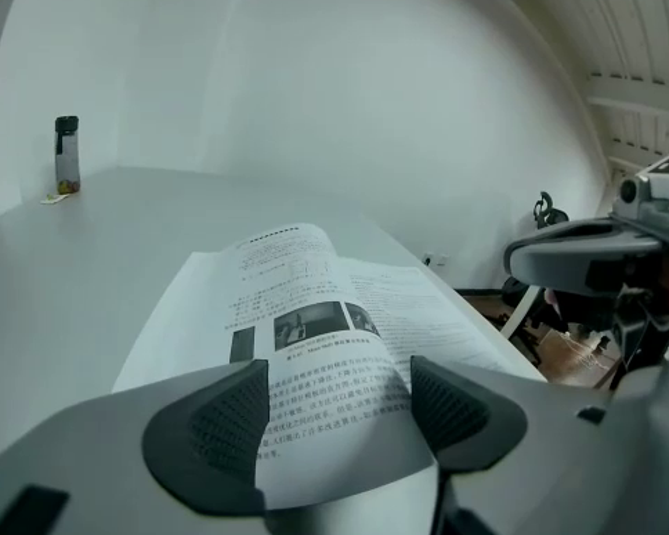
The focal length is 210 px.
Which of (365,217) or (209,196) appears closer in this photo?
(209,196)

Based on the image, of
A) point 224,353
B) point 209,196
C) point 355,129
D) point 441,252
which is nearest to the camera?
point 224,353

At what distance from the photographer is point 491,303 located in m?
1.900

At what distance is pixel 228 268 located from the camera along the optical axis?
0.219m

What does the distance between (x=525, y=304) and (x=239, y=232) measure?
45.97 inches

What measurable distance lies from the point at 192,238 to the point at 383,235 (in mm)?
401

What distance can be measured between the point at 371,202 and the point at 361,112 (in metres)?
0.514

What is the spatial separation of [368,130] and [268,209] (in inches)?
34.69

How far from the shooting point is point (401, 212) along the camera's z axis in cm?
130.6

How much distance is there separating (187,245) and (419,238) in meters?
1.465

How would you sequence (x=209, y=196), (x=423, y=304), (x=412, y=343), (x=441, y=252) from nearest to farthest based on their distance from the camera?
(x=412, y=343) < (x=423, y=304) < (x=209, y=196) < (x=441, y=252)

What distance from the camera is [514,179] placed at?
137.0 cm

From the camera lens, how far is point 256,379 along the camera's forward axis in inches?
2.87

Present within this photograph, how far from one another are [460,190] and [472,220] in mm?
312

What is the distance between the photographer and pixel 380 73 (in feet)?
2.779

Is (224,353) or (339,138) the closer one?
(224,353)

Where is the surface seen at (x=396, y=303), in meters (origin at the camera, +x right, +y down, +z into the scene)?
(0.073, 0.043, 0.241)

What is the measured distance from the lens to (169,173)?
2.013 ft

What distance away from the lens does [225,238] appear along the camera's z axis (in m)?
0.290

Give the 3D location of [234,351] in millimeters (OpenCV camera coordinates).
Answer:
(-71, 60, 136)

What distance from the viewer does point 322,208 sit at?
59.7cm

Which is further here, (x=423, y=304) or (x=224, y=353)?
(x=423, y=304)

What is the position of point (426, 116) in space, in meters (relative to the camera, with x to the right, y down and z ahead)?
(0.542, -0.895, 1.011)
